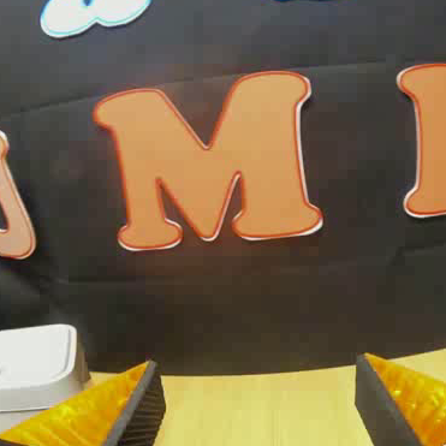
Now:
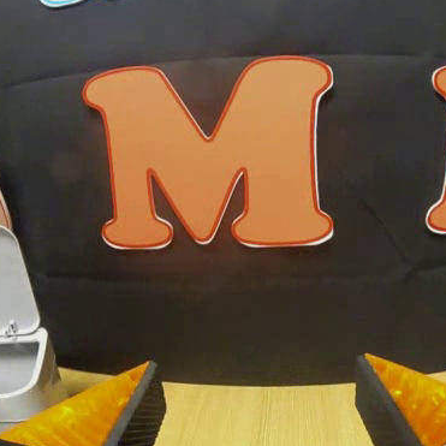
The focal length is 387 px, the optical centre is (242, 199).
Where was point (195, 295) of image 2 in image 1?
[205, 287]
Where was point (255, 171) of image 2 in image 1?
[249, 173]
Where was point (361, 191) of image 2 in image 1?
[344, 184]
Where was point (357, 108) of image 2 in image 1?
[334, 112]
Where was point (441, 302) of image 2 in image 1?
[429, 280]
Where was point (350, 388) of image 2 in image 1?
[352, 377]
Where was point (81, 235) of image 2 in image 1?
[99, 241]
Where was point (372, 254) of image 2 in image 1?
[359, 239]
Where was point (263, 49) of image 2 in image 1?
[249, 66]
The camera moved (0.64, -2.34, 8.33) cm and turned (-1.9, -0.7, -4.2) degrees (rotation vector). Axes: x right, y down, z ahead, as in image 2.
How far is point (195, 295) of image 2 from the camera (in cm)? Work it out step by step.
In image 1: (205, 287)
Lens distortion: too large to triangulate
Estimated depth ≈ 62.9 cm
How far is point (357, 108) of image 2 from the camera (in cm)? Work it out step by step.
In image 1: (334, 112)
Lens distortion: too large to triangulate
Estimated depth ≈ 55.2 cm
